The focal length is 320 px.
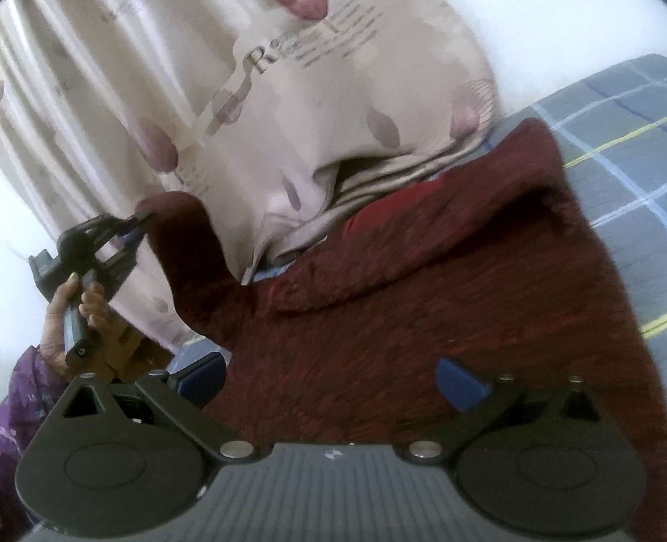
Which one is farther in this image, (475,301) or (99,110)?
(99,110)

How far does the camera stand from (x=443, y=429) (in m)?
0.063

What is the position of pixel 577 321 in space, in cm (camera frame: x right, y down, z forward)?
(13.0, 2.5, 13.3)

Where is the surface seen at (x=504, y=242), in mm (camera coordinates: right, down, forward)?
(133, -23, 224)

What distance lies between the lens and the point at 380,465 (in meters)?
0.051

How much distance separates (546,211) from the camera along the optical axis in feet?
0.687

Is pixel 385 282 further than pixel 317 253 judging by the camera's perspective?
No

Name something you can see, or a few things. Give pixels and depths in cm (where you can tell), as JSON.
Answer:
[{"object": "blue checked sheet", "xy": [630, 134]}, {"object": "dark red knitted garment", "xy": [444, 294], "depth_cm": 22.9}]

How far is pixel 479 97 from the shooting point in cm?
39.1

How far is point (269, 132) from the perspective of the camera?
53.8cm

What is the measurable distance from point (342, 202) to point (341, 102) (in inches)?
7.02

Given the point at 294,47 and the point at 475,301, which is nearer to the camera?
the point at 475,301

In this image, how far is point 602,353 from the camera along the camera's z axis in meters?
0.109

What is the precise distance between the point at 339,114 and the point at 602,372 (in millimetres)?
465

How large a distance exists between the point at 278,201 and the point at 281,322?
0.353 metres

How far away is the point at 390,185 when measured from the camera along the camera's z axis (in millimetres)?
498

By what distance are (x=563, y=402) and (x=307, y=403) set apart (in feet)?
0.636

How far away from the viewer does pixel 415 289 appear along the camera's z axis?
25.8cm
